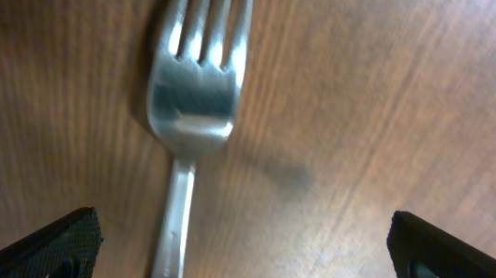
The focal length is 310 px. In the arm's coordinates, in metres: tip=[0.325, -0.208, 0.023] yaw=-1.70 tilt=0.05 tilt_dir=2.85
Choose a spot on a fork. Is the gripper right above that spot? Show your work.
Fork: pixel (195, 84)
Going straight down, the gripper lands at: (242, 164)
Offset right in the image ≈ -0.015 m
Offset up in the image ≈ 0.039 m
Image right, in the arm's axes = (cos(yaw), sin(yaw)) = (cos(-1.70), sin(-1.70)) = (-0.129, -0.992)
Image up, in the arm's axes = (-sin(yaw), cos(yaw)) = (0.992, -0.129)
Move = offset right × image right + offset up × image up = -0.015 × (-0.129, -0.992) + 0.039 × (0.992, -0.129) = (0.041, 0.010) m
New position = tip + move = (0.325, -0.208) + (0.041, 0.010) = (0.366, -0.198) m
Length of the move = √(0.041² + 0.010²) = 0.042 m
Lined up (within 0.02 m)? 0.042 ≥ 0.02, so no
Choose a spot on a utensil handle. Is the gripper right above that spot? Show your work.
Utensil handle: pixel (168, 267)
Going straight down, the gripper lands at: (242, 164)
Offset right in the image ≈ -0.038 m
Offset up in the image ≈ -0.066 m
Image right, in the arm's axes = (cos(yaw), sin(yaw)) = (cos(-1.70), sin(-1.70)) = (-0.129, -0.992)
Image up, in the arm's axes = (-sin(yaw), cos(yaw)) = (0.992, -0.129)
Move = offset right × image right + offset up × image up = -0.038 × (-0.129, -0.992) + (-0.066) × (0.992, -0.129) = (-0.061, 0.046) m
New position = tip + move = (0.325, -0.208) + (-0.061, 0.046) = (0.264, -0.162) m
Length of the move = √((-0.061)² + 0.046²) = 0.076 m
Lined up (within 0.02 m)? 0.076 ≥ 0.02, so no
